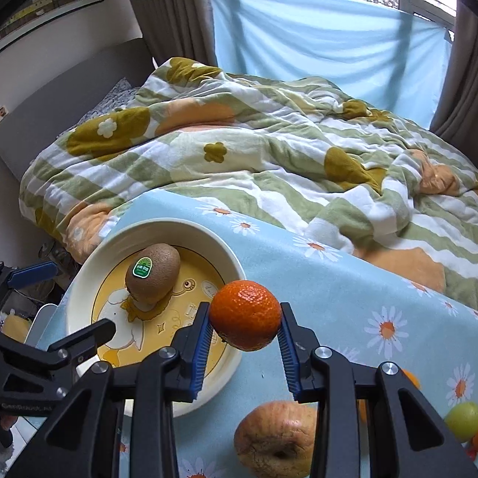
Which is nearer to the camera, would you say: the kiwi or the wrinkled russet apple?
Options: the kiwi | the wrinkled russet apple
the wrinkled russet apple
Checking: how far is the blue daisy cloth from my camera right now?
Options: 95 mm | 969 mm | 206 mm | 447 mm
206 mm
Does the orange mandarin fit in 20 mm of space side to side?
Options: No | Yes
No
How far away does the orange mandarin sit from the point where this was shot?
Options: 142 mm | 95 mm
95 mm
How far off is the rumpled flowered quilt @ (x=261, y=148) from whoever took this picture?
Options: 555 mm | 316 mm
555 mm
